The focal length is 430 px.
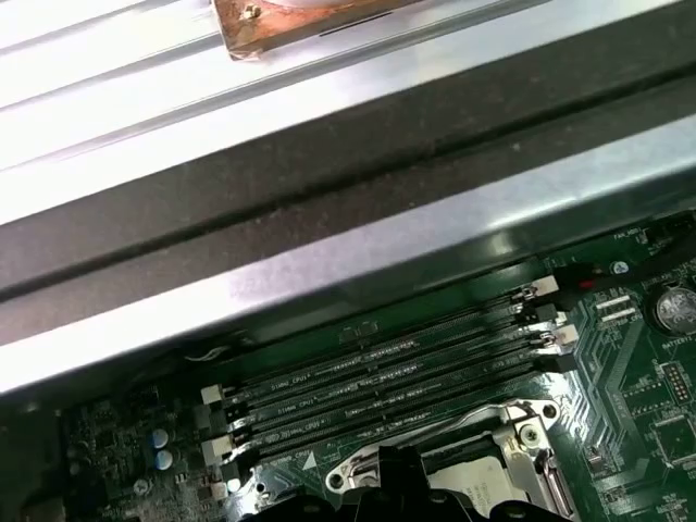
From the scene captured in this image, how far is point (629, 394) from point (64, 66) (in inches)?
13.52

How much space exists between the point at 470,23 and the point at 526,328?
0.173 metres

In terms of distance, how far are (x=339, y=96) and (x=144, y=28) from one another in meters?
0.129

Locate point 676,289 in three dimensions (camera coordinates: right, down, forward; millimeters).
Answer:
(140, 10, 181)

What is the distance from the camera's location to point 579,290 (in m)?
0.168

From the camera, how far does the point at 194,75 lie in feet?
0.805

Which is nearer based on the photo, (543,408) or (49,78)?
(543,408)

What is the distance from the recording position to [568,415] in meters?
0.179

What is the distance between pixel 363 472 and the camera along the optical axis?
177 mm

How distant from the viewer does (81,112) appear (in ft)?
0.806

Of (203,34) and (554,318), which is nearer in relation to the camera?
(554,318)

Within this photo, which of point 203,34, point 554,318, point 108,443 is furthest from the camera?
point 203,34

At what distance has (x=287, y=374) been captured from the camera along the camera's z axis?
0.190 metres

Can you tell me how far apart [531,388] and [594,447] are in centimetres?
3.4

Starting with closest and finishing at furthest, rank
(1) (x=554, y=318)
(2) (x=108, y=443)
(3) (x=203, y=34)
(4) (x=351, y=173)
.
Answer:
(4) (x=351, y=173)
(1) (x=554, y=318)
(2) (x=108, y=443)
(3) (x=203, y=34)

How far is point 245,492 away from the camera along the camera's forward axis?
0.599ft

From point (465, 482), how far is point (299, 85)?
0.213 meters

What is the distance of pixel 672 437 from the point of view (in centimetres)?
17.5

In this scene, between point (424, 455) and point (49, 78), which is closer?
point (424, 455)

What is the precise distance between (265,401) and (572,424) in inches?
5.14

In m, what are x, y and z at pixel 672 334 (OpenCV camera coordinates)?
(0.137, 0.029, 0.180)

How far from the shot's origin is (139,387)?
19.3 cm

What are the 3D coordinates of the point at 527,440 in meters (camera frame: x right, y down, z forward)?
(0.073, 0.071, 0.173)
